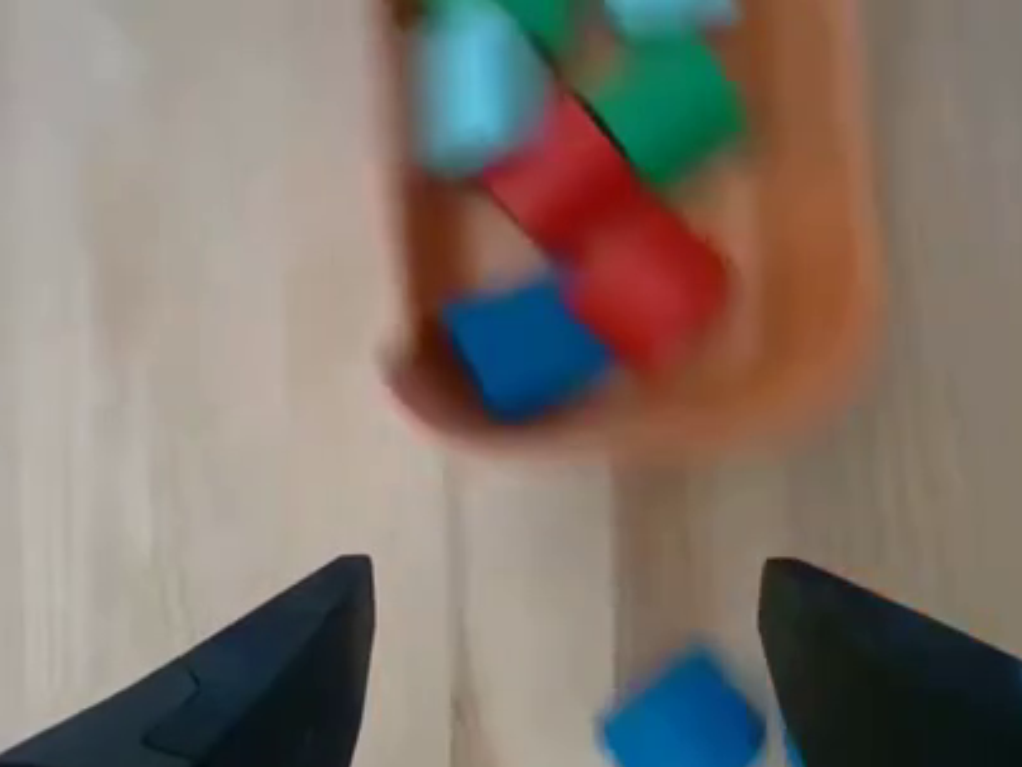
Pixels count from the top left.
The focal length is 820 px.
Input: Guess how far the light blue block at (479, 67) is from the lens. Give it in centimeters.
Output: 20.9 cm
Input: To grasp the red block at (570, 180), what opening width is needed? Give it in centimeters.
Output: 3.1 cm
Input: Report the point-to-point distance between the orange bowl at (777, 203) and the red block at (570, 180). Give it in centimeters.
Output: 5.8 cm
